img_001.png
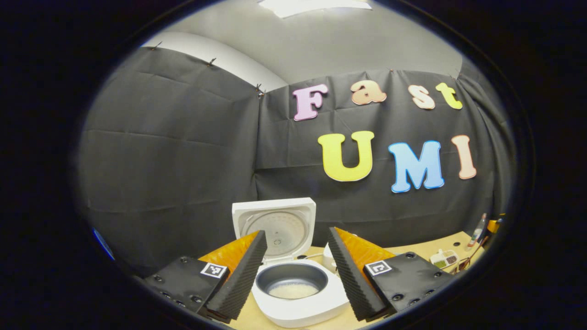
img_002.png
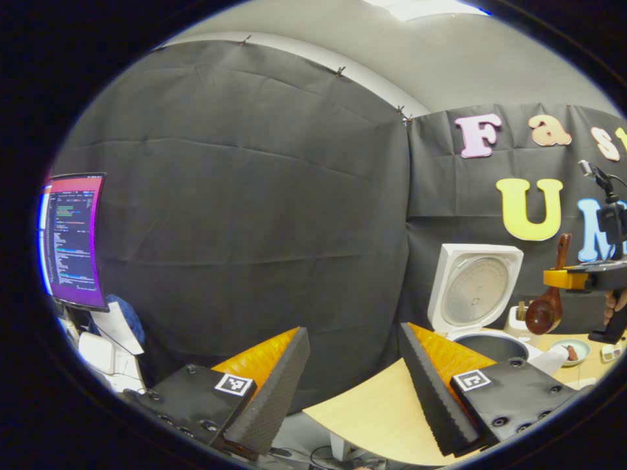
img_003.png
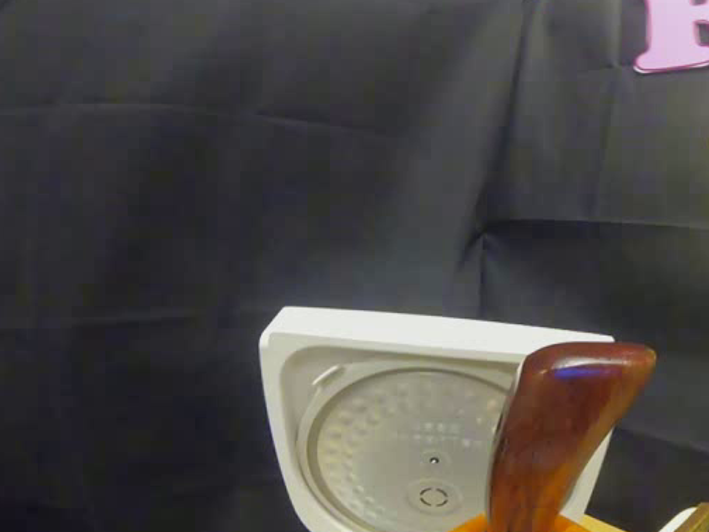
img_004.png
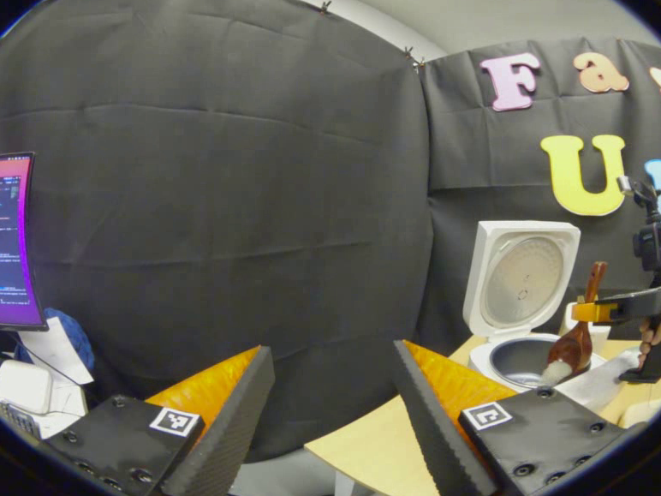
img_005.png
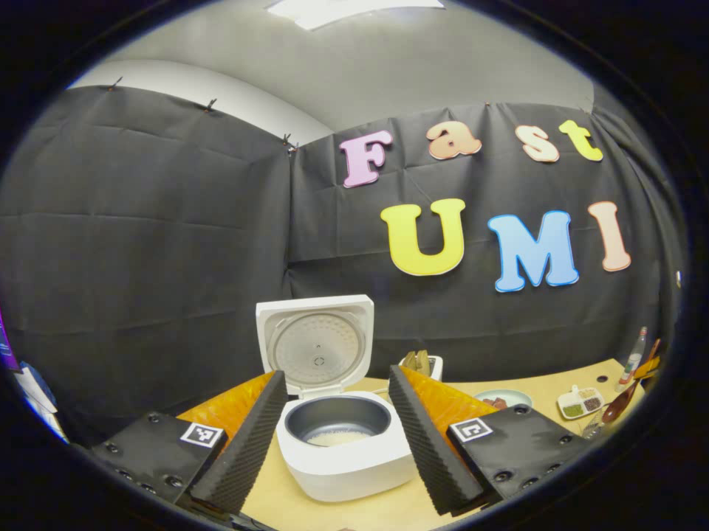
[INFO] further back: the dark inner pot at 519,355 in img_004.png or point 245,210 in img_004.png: point 245,210 in img_004.png
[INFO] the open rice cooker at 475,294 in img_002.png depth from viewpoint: 42 centimeters
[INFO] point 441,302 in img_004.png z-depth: 115 centimeters
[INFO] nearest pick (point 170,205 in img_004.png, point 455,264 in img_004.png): point 170,205 in img_004.png
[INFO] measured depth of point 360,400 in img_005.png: 48 centimeters
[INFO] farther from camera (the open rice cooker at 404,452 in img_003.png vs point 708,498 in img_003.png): point 708,498 in img_003.png
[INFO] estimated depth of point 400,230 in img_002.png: 115 centimeters
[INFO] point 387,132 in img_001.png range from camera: 75 centimeters
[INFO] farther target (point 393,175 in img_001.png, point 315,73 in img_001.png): point 315,73 in img_001.png
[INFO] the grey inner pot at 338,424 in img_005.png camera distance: 48 centimeters
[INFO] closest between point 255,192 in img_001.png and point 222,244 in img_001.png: point 222,244 in img_001.png
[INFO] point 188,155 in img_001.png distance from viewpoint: 70 centimeters
